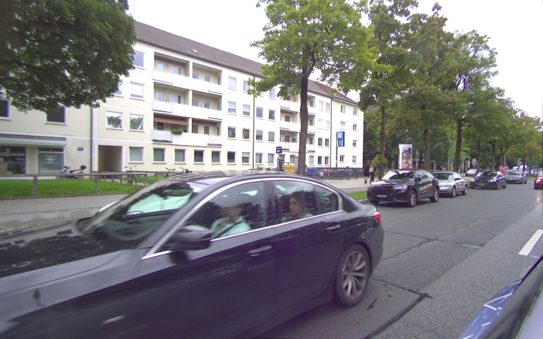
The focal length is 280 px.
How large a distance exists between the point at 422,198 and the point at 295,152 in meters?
30.2

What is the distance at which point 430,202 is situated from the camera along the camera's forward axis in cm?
1256

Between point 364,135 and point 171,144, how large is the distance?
1751 inches

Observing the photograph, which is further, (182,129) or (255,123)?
(255,123)

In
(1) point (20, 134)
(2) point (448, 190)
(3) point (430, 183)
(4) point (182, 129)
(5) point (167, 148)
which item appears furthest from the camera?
(4) point (182, 129)

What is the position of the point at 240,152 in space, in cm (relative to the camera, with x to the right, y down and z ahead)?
(-339, -160, 3487)

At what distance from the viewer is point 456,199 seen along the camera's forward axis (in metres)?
13.7

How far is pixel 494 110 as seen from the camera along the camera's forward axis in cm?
2172

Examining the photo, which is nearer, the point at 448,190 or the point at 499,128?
the point at 448,190

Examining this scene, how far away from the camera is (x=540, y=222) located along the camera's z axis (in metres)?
7.74

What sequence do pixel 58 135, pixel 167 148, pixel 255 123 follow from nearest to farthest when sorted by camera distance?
1. pixel 58 135
2. pixel 167 148
3. pixel 255 123

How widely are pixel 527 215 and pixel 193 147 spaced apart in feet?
89.7

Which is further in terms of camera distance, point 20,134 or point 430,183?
point 20,134

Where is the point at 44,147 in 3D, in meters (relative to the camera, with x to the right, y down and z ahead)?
(-17.53, -1.46, 22.02)

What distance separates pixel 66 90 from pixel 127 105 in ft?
38.5

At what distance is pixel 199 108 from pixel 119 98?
803 centimetres

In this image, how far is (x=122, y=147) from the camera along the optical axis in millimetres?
25846

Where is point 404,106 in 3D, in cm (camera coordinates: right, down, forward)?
(1137, -482, 2332)

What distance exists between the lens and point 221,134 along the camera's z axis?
33.0m

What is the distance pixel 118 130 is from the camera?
83.9 ft

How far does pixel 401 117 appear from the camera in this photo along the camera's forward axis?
2013 centimetres

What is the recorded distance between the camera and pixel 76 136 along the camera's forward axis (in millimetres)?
23415

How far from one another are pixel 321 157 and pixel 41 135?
3646cm
